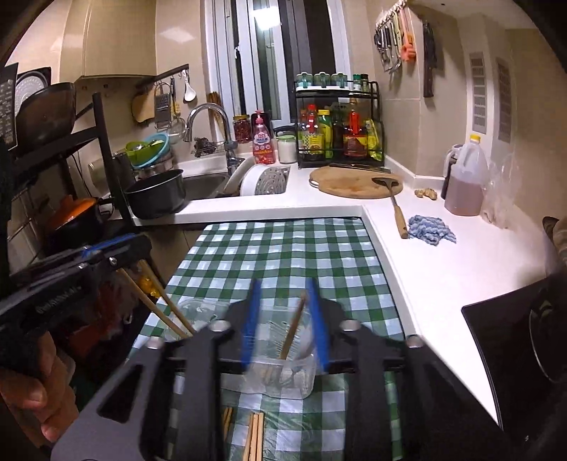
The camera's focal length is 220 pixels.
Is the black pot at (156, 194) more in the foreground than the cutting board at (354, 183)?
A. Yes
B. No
A.
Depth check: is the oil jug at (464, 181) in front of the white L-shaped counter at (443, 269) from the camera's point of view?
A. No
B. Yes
A.
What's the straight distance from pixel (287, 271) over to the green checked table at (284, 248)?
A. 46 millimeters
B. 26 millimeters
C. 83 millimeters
C.
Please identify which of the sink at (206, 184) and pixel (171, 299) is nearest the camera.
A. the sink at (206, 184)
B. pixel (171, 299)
B.
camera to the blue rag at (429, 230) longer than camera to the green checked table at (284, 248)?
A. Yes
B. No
B.
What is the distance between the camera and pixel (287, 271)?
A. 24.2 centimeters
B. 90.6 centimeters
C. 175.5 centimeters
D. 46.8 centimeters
D.
